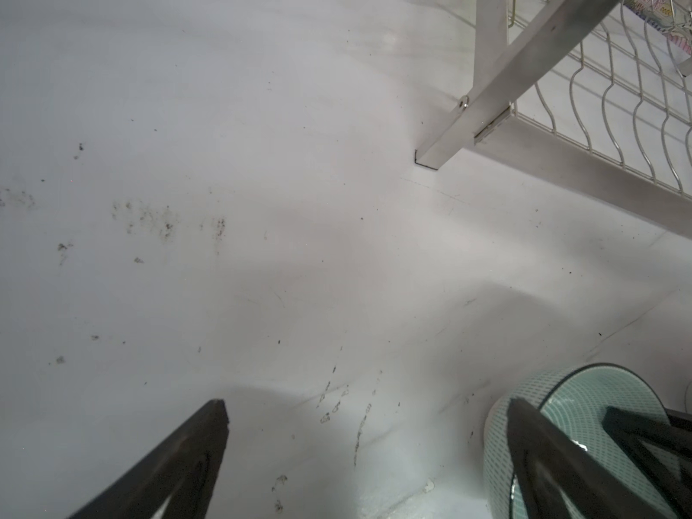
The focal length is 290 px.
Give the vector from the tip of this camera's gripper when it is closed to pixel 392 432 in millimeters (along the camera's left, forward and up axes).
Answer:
(-21, 79, -47)

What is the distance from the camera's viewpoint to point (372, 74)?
21.6cm

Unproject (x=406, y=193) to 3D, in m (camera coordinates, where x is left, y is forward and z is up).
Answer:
(-0.044, 0.205, 0.045)

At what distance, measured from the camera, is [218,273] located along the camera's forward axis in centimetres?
16.5

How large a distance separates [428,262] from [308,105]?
129mm

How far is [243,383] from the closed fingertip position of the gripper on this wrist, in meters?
0.088

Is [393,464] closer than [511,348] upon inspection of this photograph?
Yes

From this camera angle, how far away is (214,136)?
0.177 m

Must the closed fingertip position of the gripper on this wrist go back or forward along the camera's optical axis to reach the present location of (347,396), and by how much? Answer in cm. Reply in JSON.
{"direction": "forward", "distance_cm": 7.6}

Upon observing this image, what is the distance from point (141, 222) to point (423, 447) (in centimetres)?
19.9

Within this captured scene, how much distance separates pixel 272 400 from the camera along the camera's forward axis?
16.1 cm

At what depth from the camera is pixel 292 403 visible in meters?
0.163

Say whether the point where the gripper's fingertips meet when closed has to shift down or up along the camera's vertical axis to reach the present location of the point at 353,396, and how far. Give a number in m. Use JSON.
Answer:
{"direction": "down", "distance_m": 0.026}

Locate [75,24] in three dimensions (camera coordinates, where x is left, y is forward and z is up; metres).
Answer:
(0.147, 0.169, 0.121)

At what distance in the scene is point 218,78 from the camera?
184 millimetres

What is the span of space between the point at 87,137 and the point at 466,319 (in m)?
0.244

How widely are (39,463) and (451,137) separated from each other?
252 millimetres

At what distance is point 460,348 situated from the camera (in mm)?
195

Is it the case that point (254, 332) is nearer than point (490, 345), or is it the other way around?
point (254, 332)

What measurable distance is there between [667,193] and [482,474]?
219mm

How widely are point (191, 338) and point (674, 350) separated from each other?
40.4 cm

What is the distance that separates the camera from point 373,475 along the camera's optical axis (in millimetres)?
167

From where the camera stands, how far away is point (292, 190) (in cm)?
18.4

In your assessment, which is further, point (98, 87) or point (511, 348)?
point (511, 348)

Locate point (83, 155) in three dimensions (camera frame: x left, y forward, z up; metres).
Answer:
(0.133, 0.159, 0.050)
